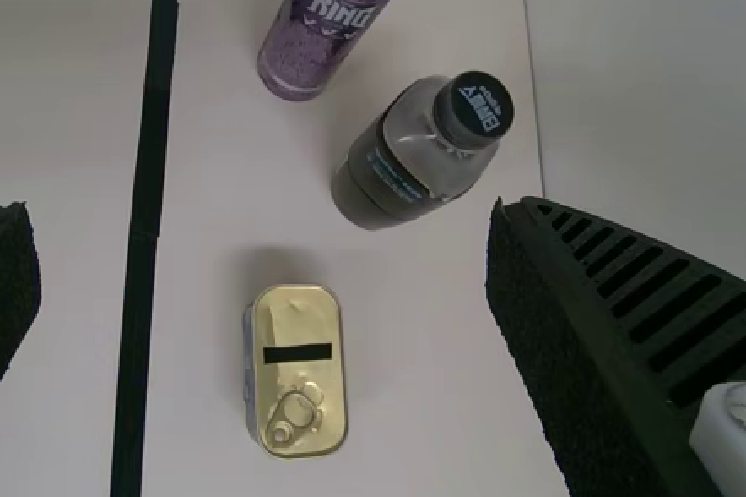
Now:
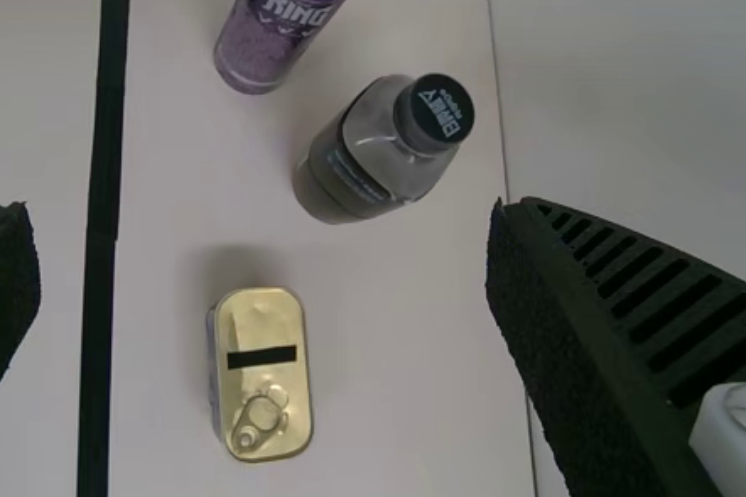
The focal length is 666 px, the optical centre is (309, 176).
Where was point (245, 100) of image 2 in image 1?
[287, 107]
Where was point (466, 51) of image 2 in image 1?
[505, 62]
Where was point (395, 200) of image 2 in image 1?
[434, 198]
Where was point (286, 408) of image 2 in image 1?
[320, 405]
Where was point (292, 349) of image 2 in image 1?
[328, 346]
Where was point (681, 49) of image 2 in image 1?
[721, 55]
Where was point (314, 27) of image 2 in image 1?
[357, 29]
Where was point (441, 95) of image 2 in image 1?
[481, 91]
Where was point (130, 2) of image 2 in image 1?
[179, 11]
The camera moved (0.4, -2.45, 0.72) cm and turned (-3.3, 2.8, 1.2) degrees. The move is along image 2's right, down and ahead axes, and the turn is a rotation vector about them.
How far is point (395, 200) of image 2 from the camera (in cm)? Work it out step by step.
Same point in image 1: (434, 198)
Lens distortion: small
Without the rotation = (434, 198) rotated by (3.3, -2.8, -1.2) degrees = (401, 157)
Shift in y = 157 - 200 = -43 px
Pixels from centre = 157 - 176 = -19 px
Depth = (focal length * move down - pixels from centre * move ahead) / shift = (666 * (-2.45) - (-19) * 0.72) / (-43) = (-1631.7 - (-13.68)) / (-43) = -1618.02 / (-43) = 37.6 cm
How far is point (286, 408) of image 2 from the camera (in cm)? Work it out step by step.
Same point in image 1: (320, 405)
Lens distortion: small
Without the rotation = (320, 405) rotated by (3.3, -2.8, -1.2) degrees = (292, 363)
Shift in y = 363 - 408 = -45 px
Pixels from centre = 363 - 176 = 187 px
Depth = (focal length * move down - pixels from centre * move ahead) / shift = (666 * (-2.45) - 187 * 0.72) / (-45) = (-1631.7 - 134.64) / (-45) = -1766.34 / (-45) = 39.3 cm
